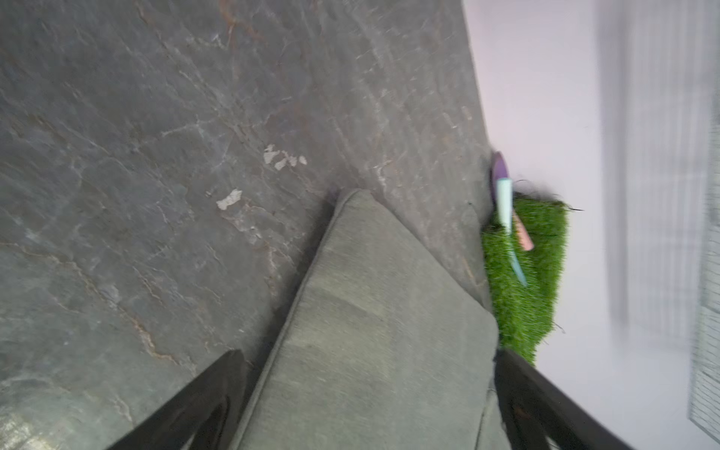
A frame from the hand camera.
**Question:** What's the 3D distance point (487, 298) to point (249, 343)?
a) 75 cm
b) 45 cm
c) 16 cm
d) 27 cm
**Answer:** b

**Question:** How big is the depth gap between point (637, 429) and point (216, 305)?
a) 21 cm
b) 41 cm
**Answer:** b

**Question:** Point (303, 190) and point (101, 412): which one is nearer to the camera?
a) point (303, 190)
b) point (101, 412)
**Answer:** b

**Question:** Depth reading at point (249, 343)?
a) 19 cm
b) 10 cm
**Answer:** a

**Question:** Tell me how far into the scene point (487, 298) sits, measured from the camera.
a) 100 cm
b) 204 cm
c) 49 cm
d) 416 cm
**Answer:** c

